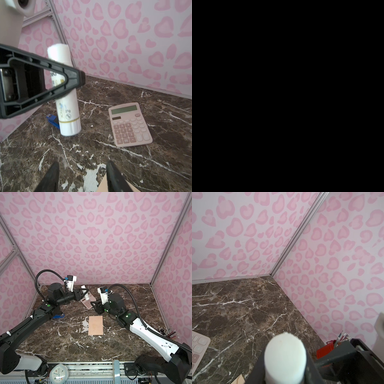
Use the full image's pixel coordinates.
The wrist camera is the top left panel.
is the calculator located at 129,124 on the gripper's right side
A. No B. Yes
B.
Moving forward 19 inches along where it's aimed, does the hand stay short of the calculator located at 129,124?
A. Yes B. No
B.
